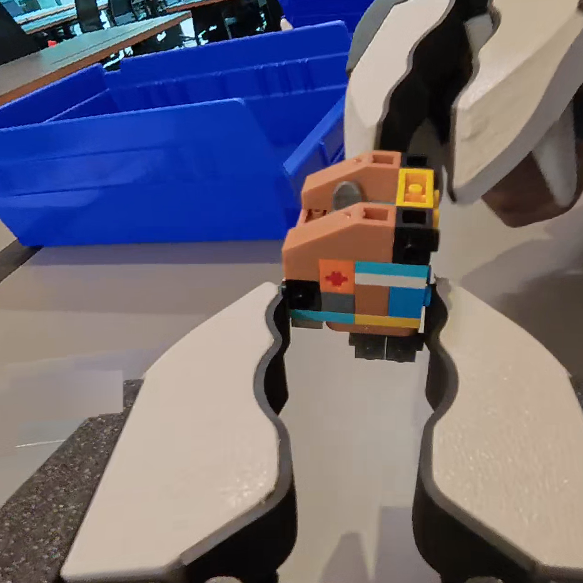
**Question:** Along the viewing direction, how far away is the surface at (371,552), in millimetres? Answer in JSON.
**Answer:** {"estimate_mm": 171}

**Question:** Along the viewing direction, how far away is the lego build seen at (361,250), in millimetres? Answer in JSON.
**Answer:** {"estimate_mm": 108}

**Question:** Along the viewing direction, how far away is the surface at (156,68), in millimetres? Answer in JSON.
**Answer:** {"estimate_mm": 549}

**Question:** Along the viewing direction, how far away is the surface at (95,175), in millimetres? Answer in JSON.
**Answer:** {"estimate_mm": 394}

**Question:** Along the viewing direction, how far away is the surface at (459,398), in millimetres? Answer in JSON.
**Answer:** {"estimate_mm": 84}

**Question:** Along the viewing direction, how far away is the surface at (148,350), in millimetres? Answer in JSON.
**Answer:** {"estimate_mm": 308}

